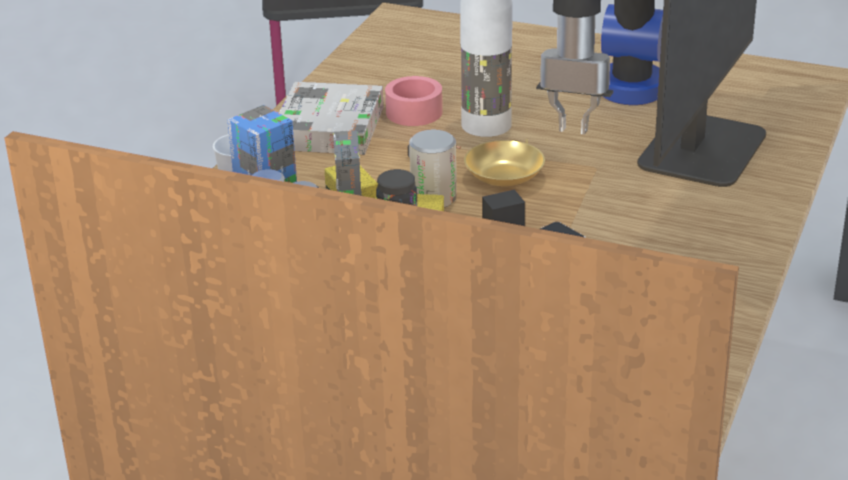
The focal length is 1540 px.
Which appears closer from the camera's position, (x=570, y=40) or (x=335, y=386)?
(x=335, y=386)

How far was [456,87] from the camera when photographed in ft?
9.34

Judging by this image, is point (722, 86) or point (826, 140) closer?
point (826, 140)

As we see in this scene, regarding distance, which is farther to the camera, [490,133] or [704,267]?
[490,133]

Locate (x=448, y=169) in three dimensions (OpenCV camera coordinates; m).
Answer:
(0.039, -0.112, 2.445)

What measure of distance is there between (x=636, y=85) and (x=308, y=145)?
60.0 cm

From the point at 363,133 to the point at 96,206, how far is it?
0.66 meters

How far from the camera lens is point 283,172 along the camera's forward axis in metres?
2.38

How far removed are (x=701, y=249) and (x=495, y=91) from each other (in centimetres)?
49.1

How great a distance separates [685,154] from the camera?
2593 mm

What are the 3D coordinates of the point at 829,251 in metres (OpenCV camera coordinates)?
(1.032, 0.029, 3.927)

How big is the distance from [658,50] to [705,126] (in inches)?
7.18

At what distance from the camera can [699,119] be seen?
2582mm

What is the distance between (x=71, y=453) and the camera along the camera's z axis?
2.35 m

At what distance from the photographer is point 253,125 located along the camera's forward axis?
2334 mm

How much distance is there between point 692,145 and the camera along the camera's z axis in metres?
2.60

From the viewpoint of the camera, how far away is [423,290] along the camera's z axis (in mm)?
1924

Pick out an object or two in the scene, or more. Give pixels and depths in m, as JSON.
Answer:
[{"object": "bowl", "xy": [504, 162], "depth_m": 2.592}, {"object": "block", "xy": [504, 208], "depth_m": 2.369}]
